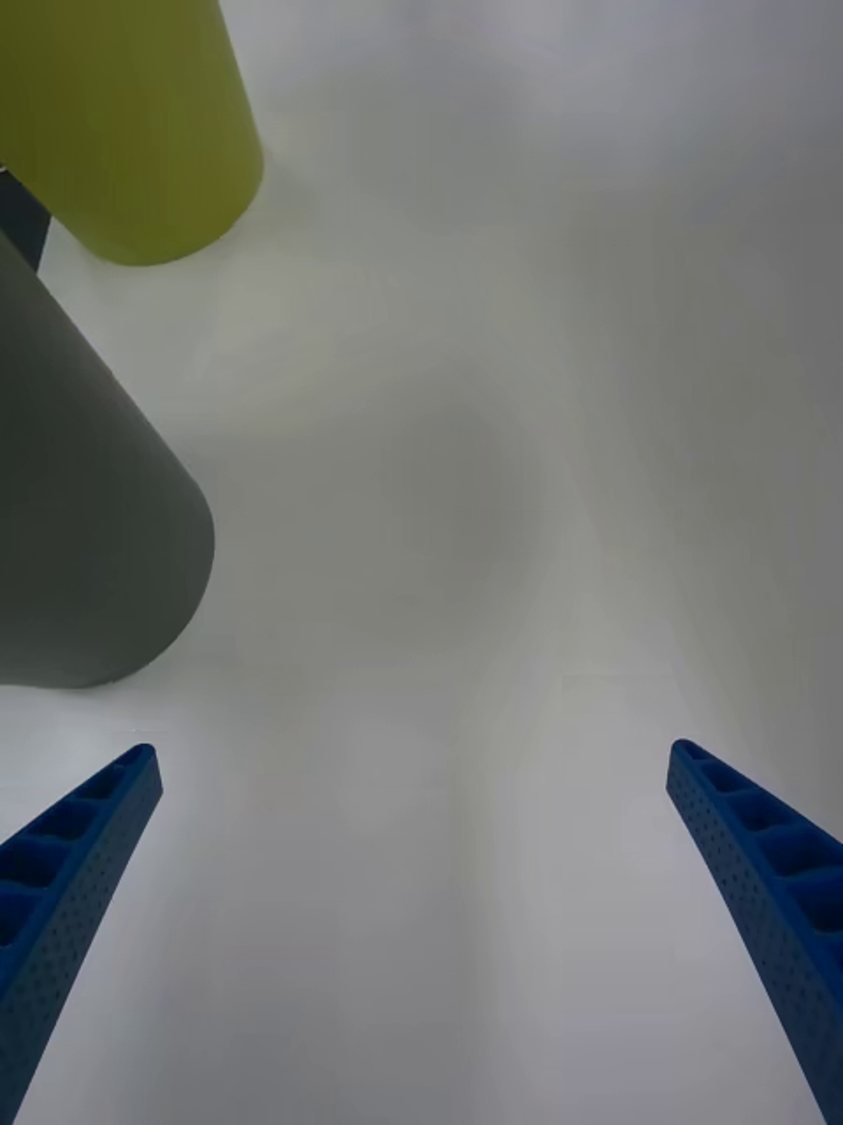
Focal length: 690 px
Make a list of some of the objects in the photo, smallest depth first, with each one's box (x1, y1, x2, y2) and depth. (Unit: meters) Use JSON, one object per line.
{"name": "black object", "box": [0, 236, 214, 687], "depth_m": 0.307}
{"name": "yellow-green cup", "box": [0, 0, 263, 264], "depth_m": 0.404}

